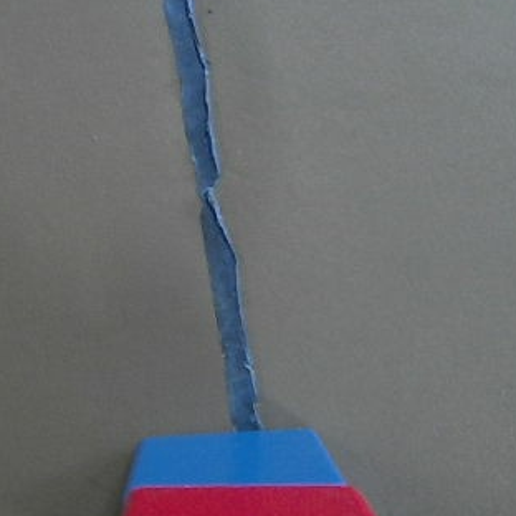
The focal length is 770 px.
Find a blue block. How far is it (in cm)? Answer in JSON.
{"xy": [311, 465], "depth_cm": 18.2}
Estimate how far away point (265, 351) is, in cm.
21.7
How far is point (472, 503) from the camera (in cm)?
21.9
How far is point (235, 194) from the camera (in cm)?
21.6
